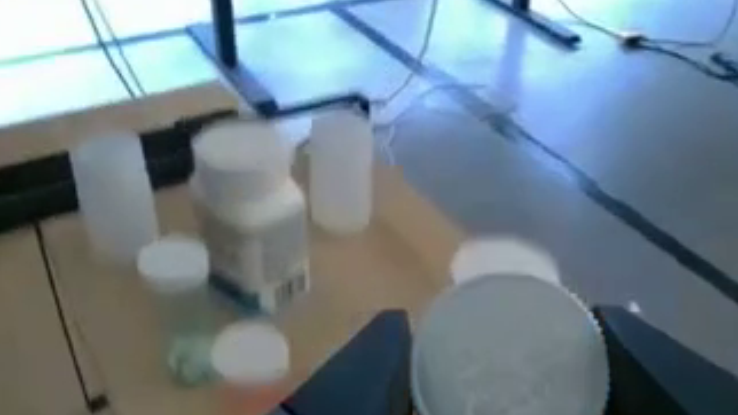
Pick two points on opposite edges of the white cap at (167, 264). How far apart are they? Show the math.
Real span ≈ 2.5 cm
Endpoints: (138, 264), (207, 264)
Apparent span = 207 - 138 = 69 px
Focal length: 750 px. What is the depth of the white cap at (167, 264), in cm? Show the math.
Depth = focal length · real span / apparent span = 750 · 2.5 / 69 = 27.2 cm
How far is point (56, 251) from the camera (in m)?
0.376
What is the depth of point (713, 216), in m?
2.198
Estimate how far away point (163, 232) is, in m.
0.394
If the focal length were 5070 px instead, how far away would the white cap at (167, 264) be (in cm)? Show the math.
Depth = focal length · real span / apparent span = 5070 · 2.5 / 69 = 183.7 cm
